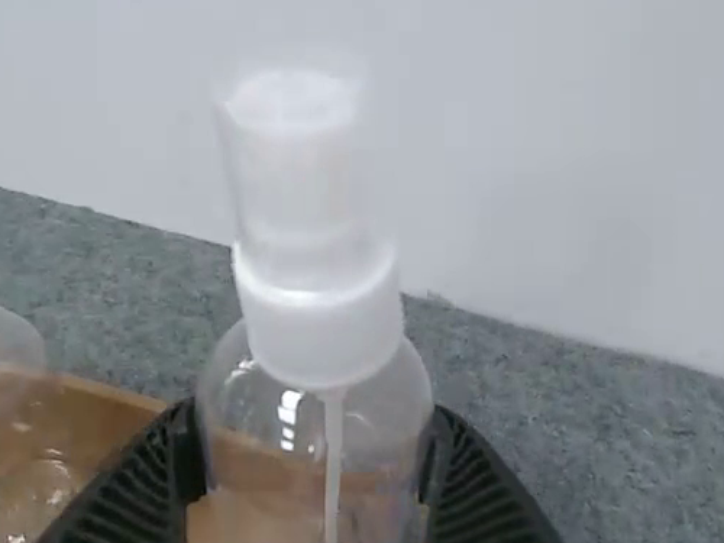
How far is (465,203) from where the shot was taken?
1.001ft

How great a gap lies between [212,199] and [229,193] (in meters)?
0.011

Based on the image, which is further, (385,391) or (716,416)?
(716,416)

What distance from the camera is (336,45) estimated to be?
273 mm

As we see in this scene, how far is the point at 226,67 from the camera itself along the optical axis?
0.289 m

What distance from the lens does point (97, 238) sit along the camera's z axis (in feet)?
1.136

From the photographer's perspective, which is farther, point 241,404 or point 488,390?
point 488,390

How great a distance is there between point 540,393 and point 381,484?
21.5 centimetres

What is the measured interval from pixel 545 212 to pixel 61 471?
0.742 ft

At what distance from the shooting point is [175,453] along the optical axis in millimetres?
107

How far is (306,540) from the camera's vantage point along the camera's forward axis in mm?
122

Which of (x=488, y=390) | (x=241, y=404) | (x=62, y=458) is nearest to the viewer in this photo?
(x=241, y=404)

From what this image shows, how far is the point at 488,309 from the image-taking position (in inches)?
13.44

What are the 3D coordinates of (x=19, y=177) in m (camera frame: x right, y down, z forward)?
(-0.189, -0.052, 0.357)

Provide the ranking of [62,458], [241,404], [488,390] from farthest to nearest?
[488,390] → [62,458] → [241,404]

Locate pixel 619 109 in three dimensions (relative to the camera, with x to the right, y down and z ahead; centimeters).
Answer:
(10.2, -6.4, 26.6)

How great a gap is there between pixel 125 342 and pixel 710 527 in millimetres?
266

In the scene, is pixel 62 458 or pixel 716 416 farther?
pixel 716 416

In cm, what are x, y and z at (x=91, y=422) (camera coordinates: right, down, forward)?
(-9.4, 5.2, 22.3)

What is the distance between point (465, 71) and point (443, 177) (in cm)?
4.9

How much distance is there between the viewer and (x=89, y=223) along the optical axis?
0.354m

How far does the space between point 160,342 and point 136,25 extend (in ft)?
0.465

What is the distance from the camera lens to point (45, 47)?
0.302m
